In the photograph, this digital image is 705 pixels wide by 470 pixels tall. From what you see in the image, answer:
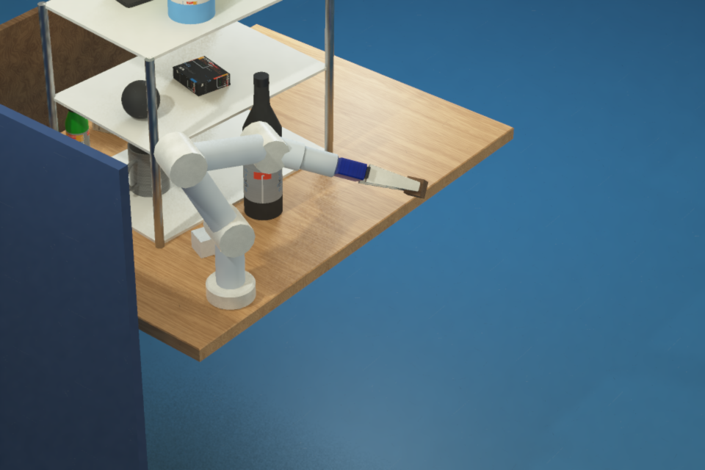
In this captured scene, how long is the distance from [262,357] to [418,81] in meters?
1.39

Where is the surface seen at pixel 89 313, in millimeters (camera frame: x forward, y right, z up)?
(3108, -441, -131)

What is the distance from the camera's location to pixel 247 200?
3.58 m

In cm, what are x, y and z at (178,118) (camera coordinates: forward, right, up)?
(350.6, -32.9, 22.1)

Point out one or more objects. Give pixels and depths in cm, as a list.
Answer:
- block (202, 243): 346.6 cm
- ball (136, 99): 345.4 cm

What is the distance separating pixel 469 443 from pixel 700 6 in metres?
2.30

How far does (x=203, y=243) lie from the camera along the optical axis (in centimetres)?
346.7

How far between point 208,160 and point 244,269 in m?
0.25

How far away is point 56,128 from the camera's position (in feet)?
11.82

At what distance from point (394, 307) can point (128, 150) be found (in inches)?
46.39

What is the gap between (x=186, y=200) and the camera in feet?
11.94

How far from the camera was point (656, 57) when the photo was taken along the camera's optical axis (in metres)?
5.66

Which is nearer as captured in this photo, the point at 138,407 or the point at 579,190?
the point at 138,407

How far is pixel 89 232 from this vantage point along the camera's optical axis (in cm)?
300.2

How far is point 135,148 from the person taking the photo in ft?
11.99

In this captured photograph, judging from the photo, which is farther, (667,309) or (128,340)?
(667,309)

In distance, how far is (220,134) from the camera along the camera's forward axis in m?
3.84

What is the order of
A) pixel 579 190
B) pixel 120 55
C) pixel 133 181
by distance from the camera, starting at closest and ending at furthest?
pixel 133 181 → pixel 120 55 → pixel 579 190
